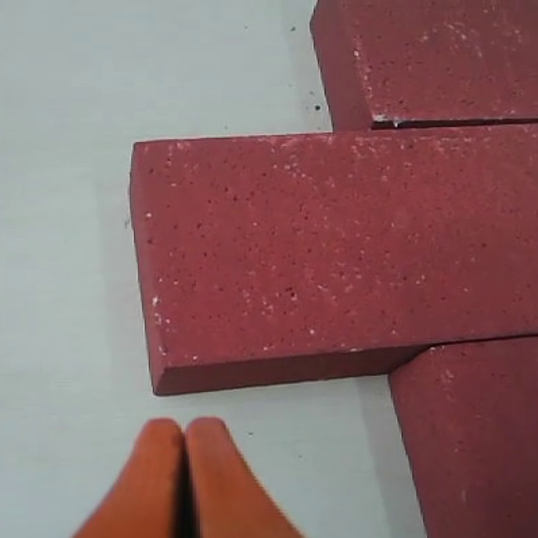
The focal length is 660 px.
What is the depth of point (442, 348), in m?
0.31
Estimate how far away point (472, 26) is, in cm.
39.8
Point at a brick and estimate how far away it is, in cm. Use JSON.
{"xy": [323, 256], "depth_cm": 32.1}
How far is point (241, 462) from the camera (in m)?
0.10
